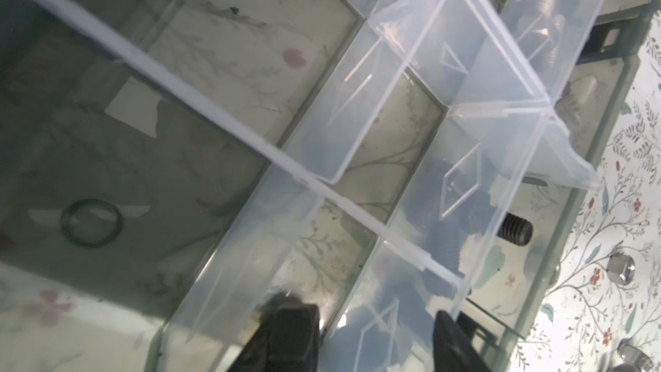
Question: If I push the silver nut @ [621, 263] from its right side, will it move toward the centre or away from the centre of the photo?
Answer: Toward the centre

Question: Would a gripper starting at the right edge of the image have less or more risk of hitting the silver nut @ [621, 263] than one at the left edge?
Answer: More

